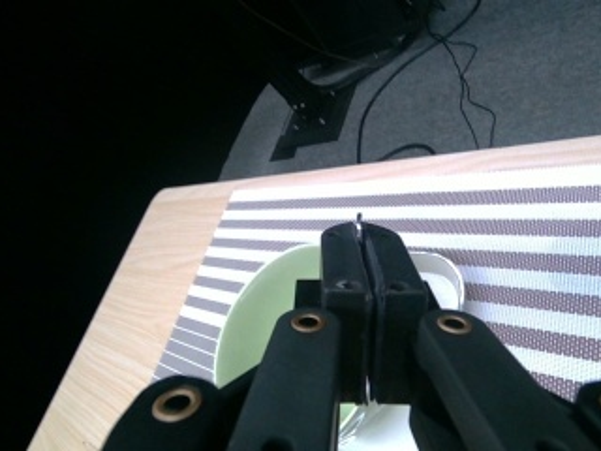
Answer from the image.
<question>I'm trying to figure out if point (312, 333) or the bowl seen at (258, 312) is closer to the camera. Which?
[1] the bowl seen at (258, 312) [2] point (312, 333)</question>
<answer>2</answer>
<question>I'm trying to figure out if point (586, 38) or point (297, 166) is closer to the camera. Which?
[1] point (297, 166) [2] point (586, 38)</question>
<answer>2</answer>
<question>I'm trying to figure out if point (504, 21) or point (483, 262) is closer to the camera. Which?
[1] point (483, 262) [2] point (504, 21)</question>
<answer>1</answer>
